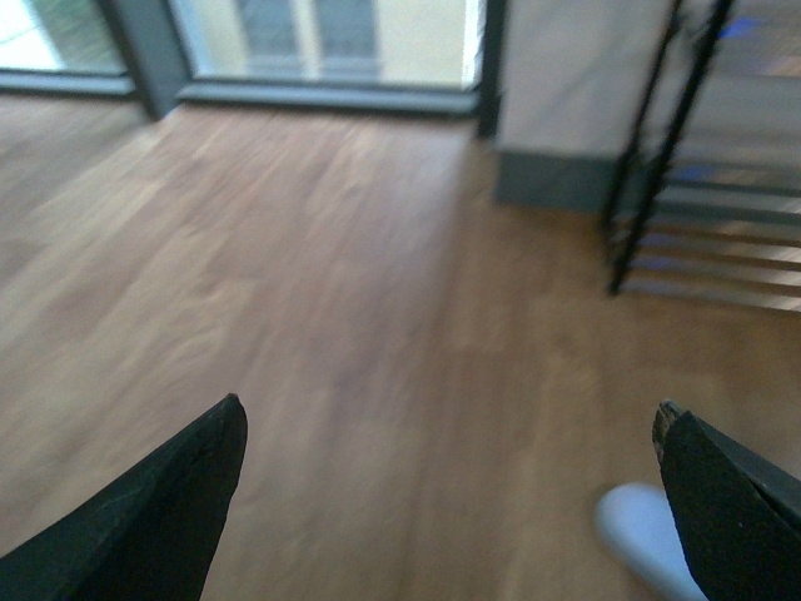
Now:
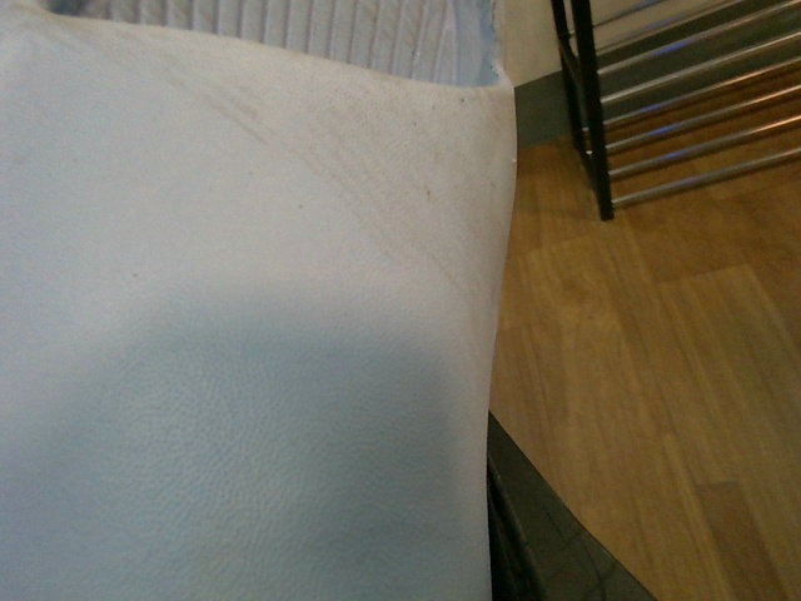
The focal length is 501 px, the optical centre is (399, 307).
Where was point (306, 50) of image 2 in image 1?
out of view
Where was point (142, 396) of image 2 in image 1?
out of view
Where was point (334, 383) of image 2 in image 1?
out of view
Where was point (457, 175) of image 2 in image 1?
out of view
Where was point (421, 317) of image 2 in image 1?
out of view
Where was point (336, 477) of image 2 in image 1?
out of view
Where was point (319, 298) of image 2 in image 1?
out of view
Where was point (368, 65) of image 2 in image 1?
out of view
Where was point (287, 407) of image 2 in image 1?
out of view
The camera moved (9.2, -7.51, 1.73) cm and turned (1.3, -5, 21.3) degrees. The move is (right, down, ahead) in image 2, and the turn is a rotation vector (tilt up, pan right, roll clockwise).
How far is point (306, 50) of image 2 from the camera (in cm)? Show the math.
Match in image 1: out of view, so can't triangulate
Depth: about 6.7 cm
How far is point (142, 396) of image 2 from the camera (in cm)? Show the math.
Match in image 1: out of view, so can't triangulate
Depth: about 5.9 cm
